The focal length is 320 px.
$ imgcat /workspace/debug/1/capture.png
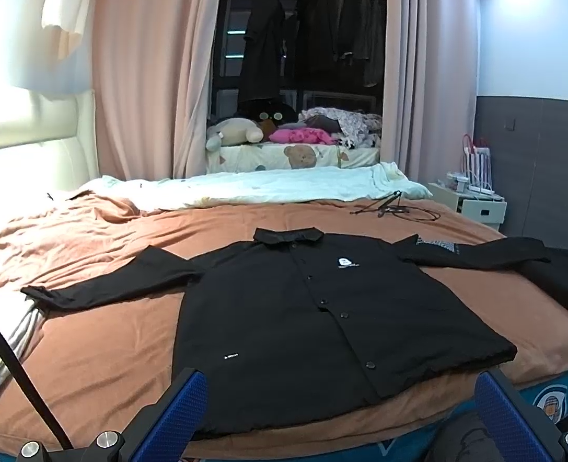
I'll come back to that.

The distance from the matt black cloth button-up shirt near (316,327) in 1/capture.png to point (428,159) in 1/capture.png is 191 cm.
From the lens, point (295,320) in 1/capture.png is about 46 cm away.
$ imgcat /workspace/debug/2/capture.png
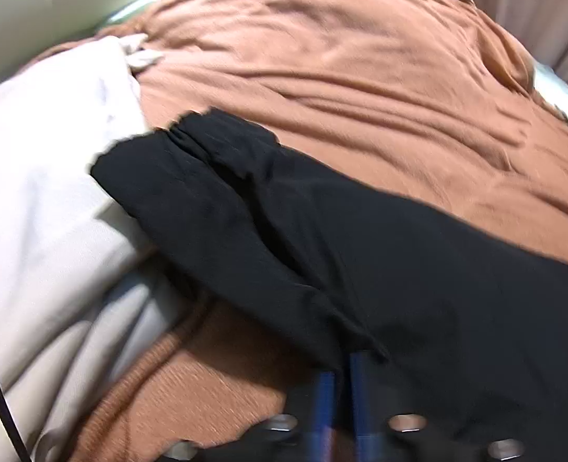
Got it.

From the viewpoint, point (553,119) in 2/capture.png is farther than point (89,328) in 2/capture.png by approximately 36 cm.
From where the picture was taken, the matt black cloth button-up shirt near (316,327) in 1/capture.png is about 44 cm away.
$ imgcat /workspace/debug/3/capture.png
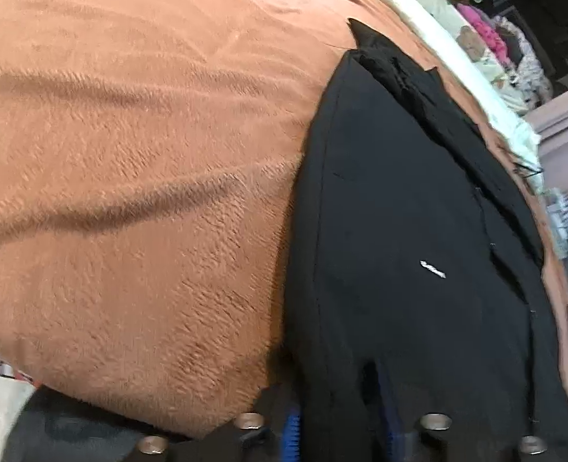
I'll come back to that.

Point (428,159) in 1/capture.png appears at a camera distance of 200 cm.
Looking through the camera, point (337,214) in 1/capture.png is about 118 cm away.
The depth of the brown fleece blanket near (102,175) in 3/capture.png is 11 cm.
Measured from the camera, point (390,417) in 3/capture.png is 7 cm away.
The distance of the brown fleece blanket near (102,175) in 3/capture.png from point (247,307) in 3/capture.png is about 8 cm.
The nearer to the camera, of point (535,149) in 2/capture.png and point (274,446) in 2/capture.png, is point (274,446) in 2/capture.png.
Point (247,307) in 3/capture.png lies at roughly 12 cm from the camera.
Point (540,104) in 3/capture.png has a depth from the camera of 144 cm.
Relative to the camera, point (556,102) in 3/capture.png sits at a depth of 122 cm.
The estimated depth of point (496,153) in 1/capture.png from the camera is 178 cm.
